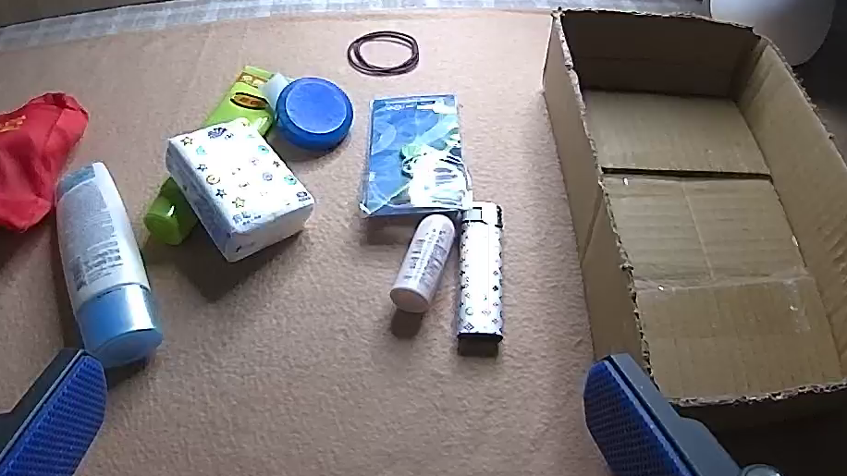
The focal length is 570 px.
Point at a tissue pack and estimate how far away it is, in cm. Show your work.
Position in the image: (239, 192)
Opposite edges: (203, 128), (278, 243)
Size in the image = sqrt((278 - 203)^2 + (243 - 128)^2) = 137 px
Real size ≈ 7.7 cm
Depth = focal length * real size / size in the image = 570 * 7.7 / 137 = 32.0 cm
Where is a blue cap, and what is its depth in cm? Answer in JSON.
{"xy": [119, 325], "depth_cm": 25.9}
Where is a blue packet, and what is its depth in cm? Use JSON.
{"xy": [419, 155], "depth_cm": 32.9}
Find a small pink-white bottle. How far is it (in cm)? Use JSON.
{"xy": [423, 262], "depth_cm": 27.8}
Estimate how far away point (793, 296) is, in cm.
24.9
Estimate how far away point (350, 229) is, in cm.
31.8
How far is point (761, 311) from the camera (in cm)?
24.8
